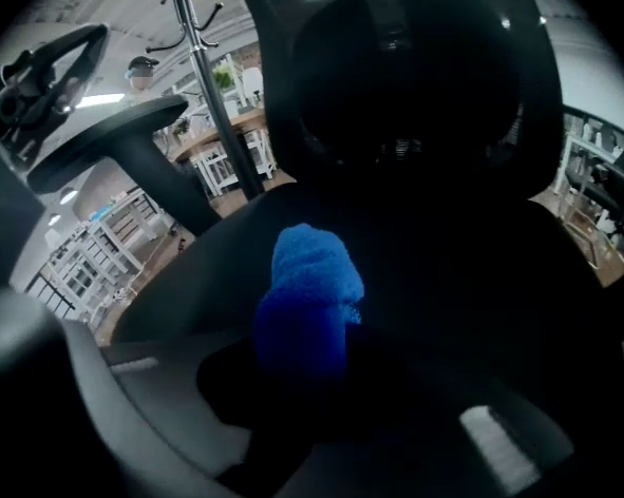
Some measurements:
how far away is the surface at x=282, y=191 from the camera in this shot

28.0 centimetres.

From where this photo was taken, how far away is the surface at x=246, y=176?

47.3 centimetres.

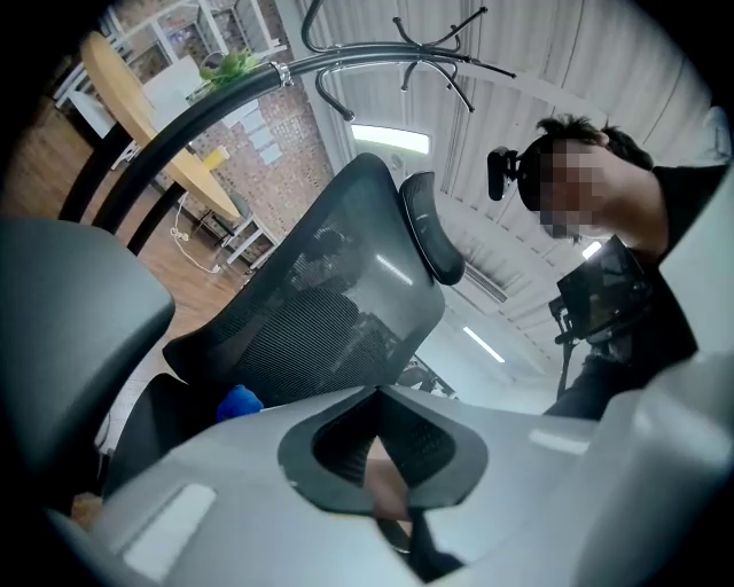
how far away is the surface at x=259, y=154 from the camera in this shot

178.5 centimetres.

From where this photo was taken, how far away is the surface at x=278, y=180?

223.9 centimetres.

